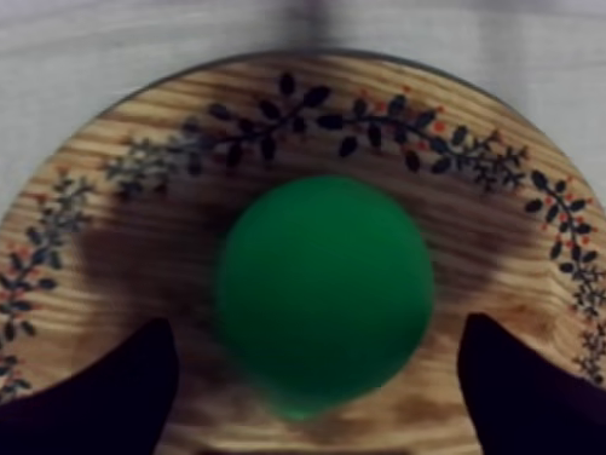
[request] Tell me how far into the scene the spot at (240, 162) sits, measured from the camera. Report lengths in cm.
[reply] Looks like 15.0 cm.
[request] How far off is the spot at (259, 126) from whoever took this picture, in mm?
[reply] Its depth is about 147 mm.
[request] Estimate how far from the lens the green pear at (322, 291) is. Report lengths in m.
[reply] The camera is 0.112 m from the green pear at (322, 291).
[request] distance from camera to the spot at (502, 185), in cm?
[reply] Close to 15.6 cm.
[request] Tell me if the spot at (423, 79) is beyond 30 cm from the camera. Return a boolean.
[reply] false
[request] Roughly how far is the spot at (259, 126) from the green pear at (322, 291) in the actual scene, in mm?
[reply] approx 61 mm
